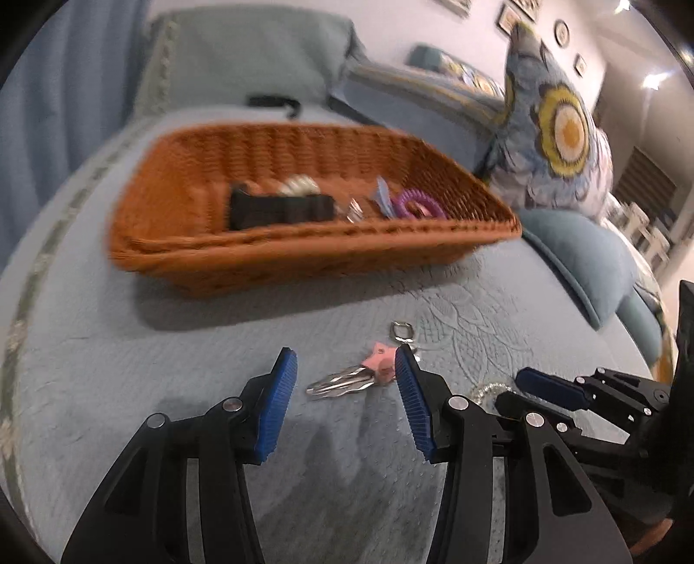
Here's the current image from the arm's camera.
> At what distance from the camera does the spot at x=245, y=90 appear? Round it. Use a full sentence.
The spot at x=245, y=90 has a depth from the camera of 70 cm.
> how far away is the spot at x=286, y=475 from the camera in this shot
Round it. Use a full sentence.
The distance between the lens and the spot at x=286, y=475 is 10 cm.
> What's the distance to the spot at x=408, y=451 from the camera position? Round it. Use a full sentence.
Relative to the camera, the spot at x=408, y=451 sits at a depth of 11 cm.
> How much farther from the viewer is the spot at x=508, y=128 than the spot at x=292, y=446? Round it. Use a full sentence.
The depth offset of the spot at x=508, y=128 relative to the spot at x=292, y=446 is 22 cm.
> does the spot at x=453, y=330 sit closer to the lens than the spot at x=563, y=260 does
yep
> What is the true 3D distance from the spot at x=286, y=475 to the spot at x=245, y=90? Round it. Use a full sentence.
The spot at x=286, y=475 and the spot at x=245, y=90 are 104 cm apart.
> Distance from the spot at x=563, y=260 to the spot at x=453, y=330? Round it. Use a full sentence.
Taking depth into account, the spot at x=453, y=330 and the spot at x=563, y=260 are 32 cm apart.
